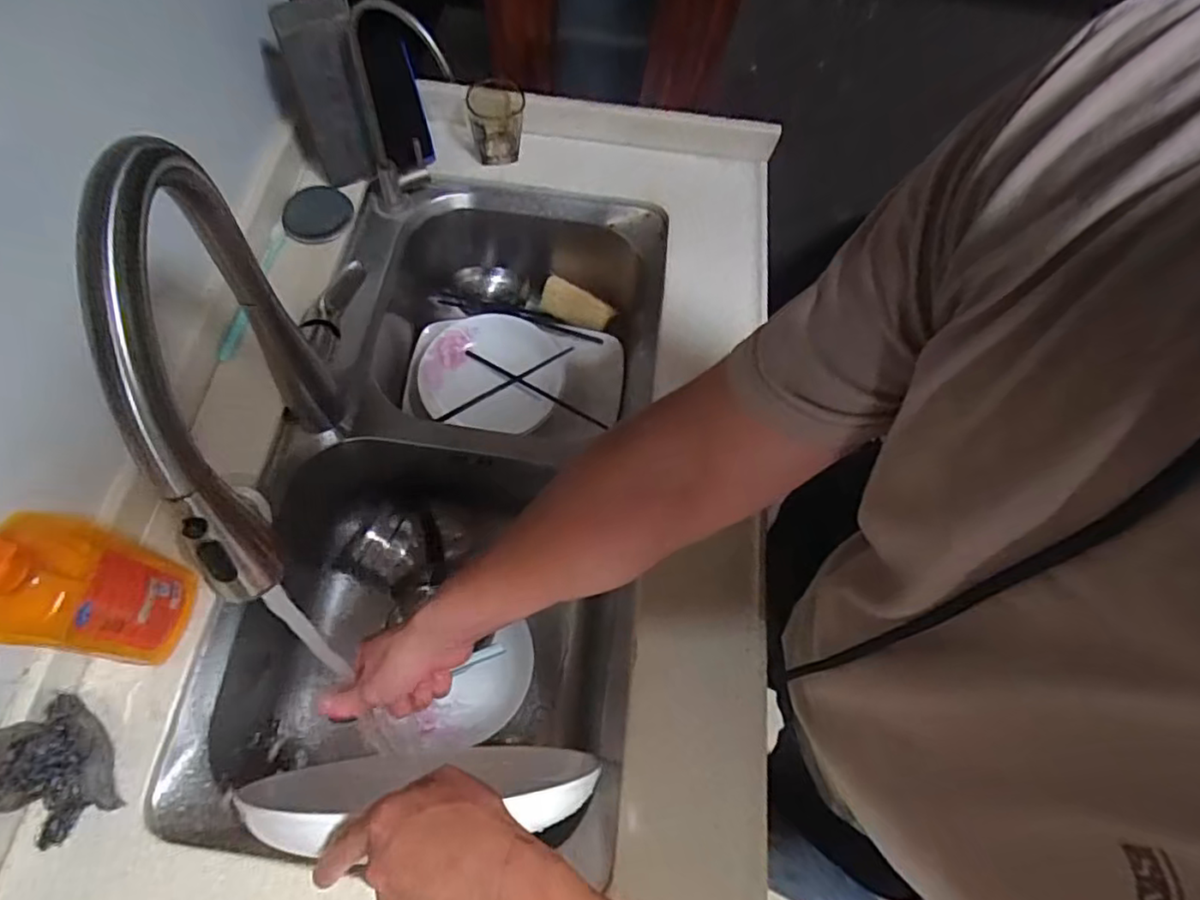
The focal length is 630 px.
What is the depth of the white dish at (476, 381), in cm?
86.2
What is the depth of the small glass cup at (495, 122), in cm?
81.8
